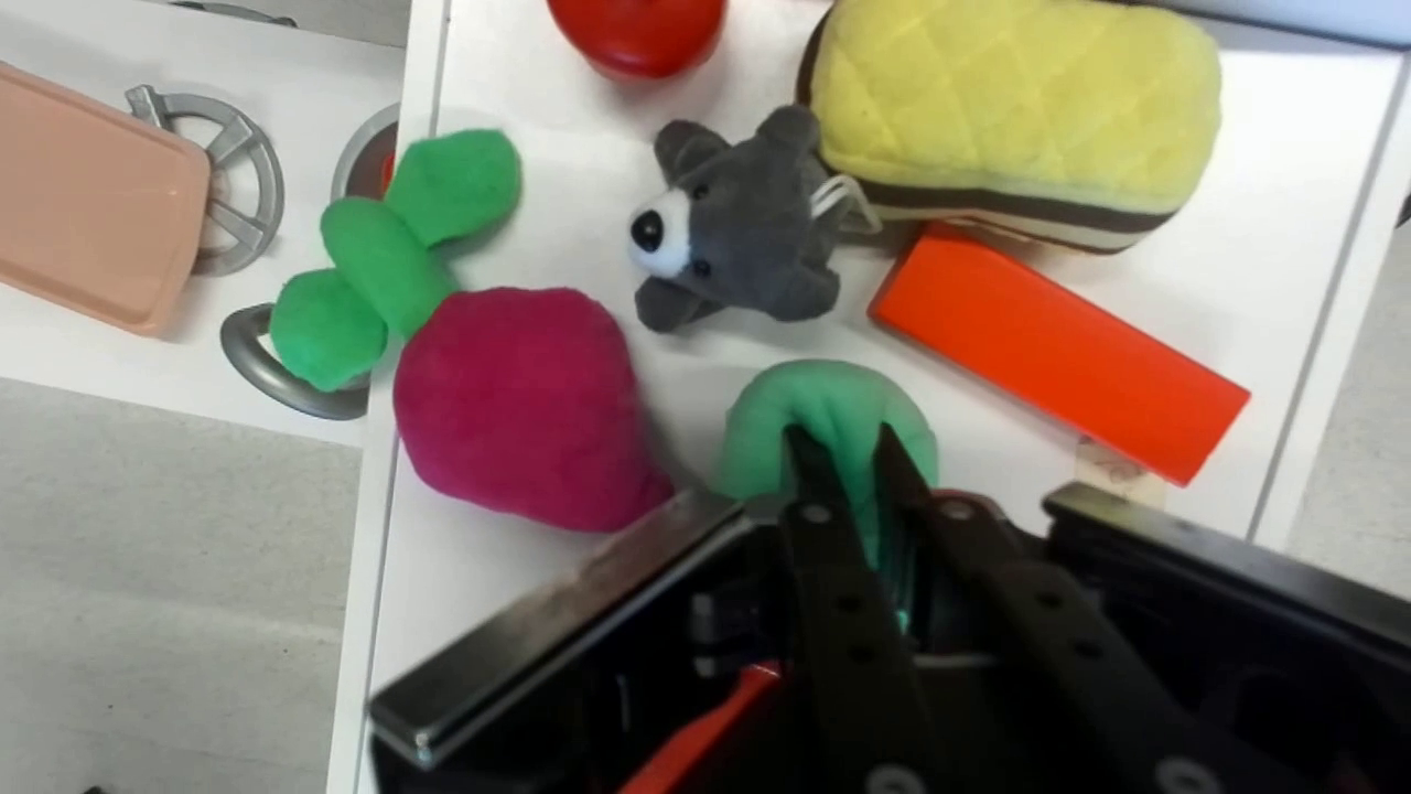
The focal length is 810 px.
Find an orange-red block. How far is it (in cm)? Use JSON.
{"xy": [1059, 352], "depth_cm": 20.4}
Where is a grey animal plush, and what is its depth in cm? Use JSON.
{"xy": [749, 226], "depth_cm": 16.7}
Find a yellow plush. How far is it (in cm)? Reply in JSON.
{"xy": [1014, 104], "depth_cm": 16.2}
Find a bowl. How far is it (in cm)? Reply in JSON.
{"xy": [707, 723], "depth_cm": 11.7}
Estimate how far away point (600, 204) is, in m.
0.220
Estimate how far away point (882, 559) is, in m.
0.142
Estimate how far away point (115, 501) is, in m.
1.162
